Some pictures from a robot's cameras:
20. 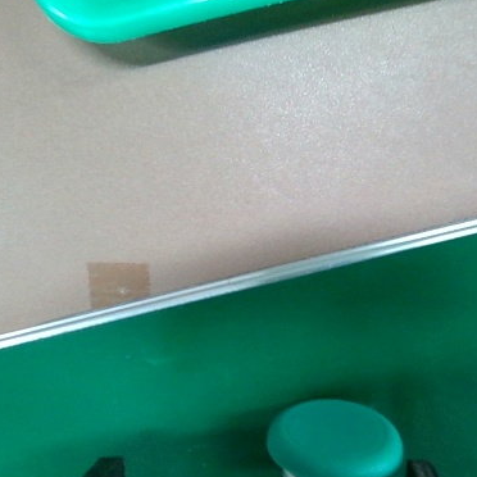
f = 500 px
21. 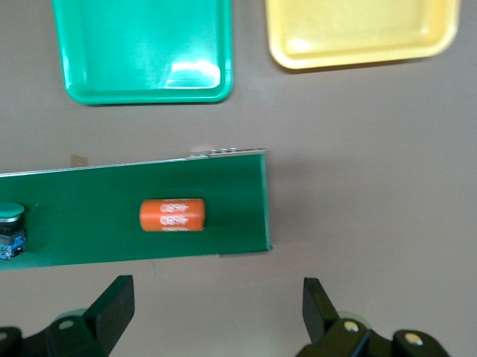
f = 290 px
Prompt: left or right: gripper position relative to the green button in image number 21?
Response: Right

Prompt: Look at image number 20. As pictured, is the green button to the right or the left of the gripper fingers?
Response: Right

